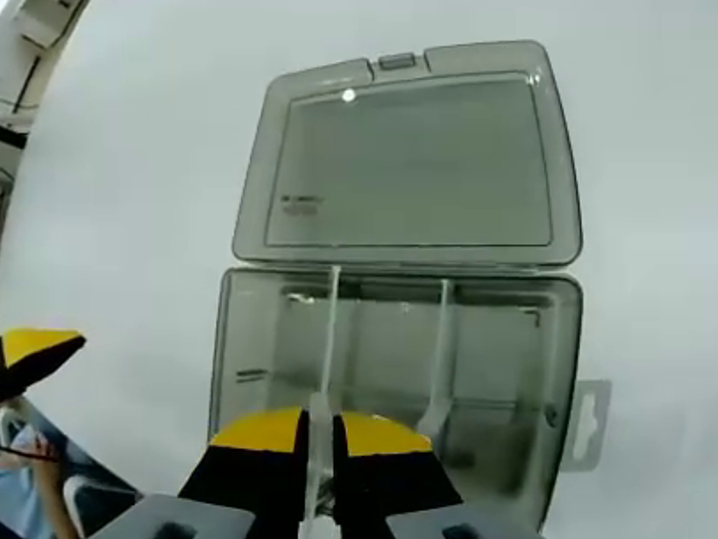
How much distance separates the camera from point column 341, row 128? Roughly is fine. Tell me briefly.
Estimated at 19 centimetres.

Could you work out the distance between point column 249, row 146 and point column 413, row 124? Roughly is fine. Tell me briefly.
Straight line: 12 centimetres.

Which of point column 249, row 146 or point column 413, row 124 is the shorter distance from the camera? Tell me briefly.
The nearer one is point column 413, row 124.

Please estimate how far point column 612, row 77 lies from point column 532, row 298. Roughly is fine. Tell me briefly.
~14 centimetres

